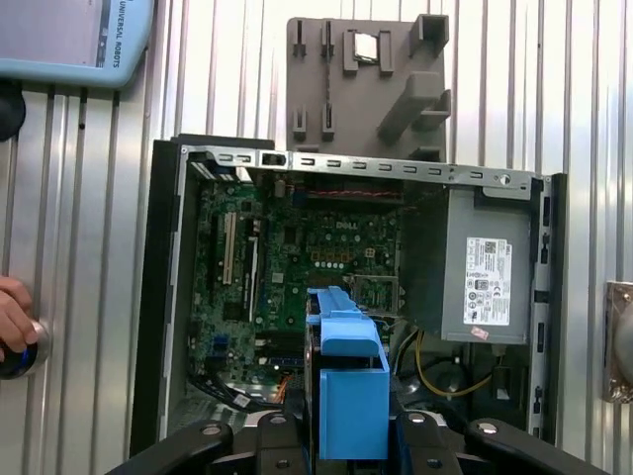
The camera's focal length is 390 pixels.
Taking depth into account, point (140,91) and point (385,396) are 51 centimetres apart.
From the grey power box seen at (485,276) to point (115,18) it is 50 centimetres.
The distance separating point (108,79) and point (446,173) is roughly 40 centimetres.
